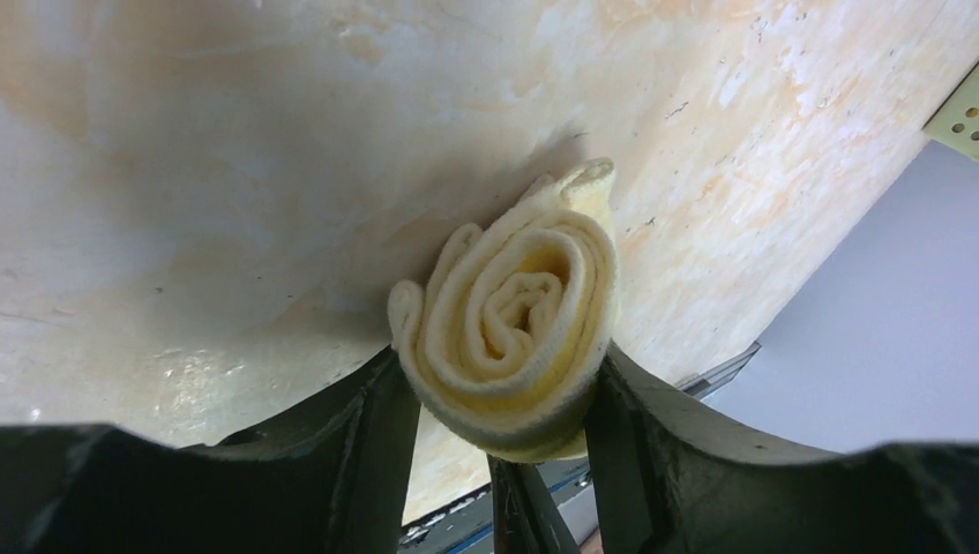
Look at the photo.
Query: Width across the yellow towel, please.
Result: 5.5 cm.
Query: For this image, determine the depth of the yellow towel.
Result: 11.5 cm.
